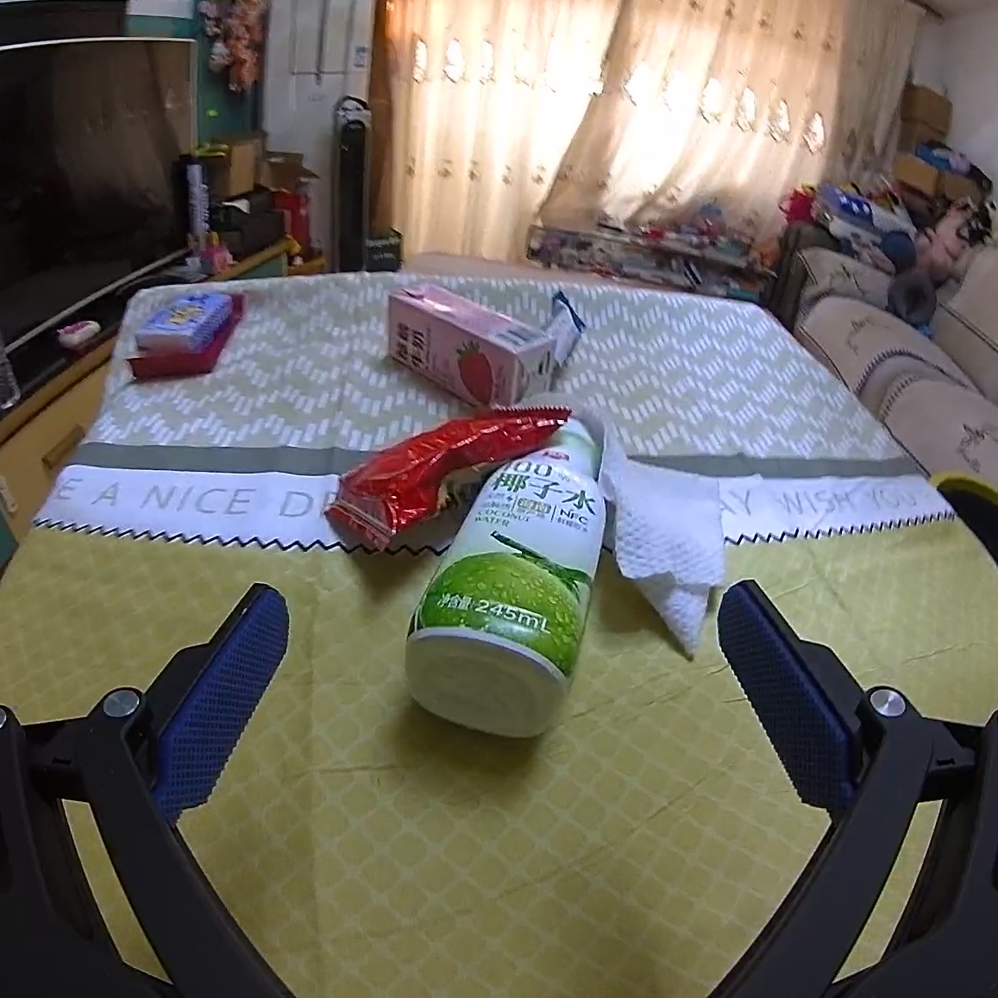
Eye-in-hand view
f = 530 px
> how wide the pink milk carton is?
(A) 3 centimeters
(B) 11 centimeters
(C) 6 centimeters
(D) 2 centimeters
C
> What's the depth to the yellow cloth?
(A) 7 centimeters
(B) 4 centimeters
(C) 13 centimeters
C
> Give me the range from the camera to the pink milk carton.
(A) 21 centimeters
(B) 14 centimeters
(C) 32 centimeters
C
